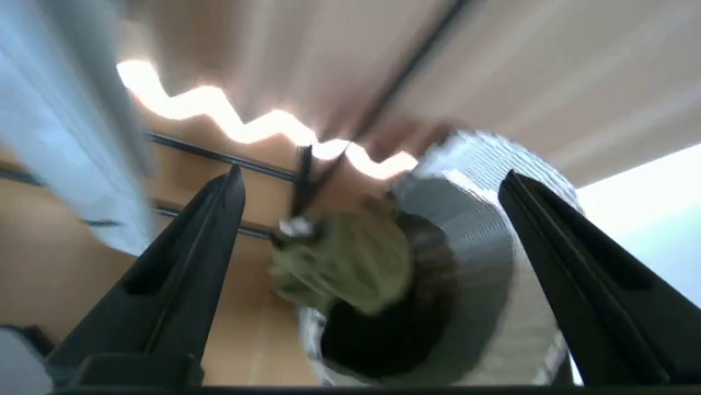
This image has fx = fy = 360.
How far into the scene is pixel column 491, row 319, counting from the camera? 27.6 inches
Depth to pixel column 53, row 320, please. 24.8 inches
What distance is pixel column 264, row 42 from the camera at? 29.7 inches
What's the camera depth reading for pixel column 303, row 21? 27.7 inches
Give the depth of pixel column 299, row 289 relative to the camera. 16.7 inches
How far from the camera would you say pixel column 681, row 83 is? 26.6 inches
what depth is pixel column 694, row 24 at 22.8 inches
How far would I have to move to get from pixel column 303, row 21 to pixel column 491, row 319 in a straight line? 27.6 inches
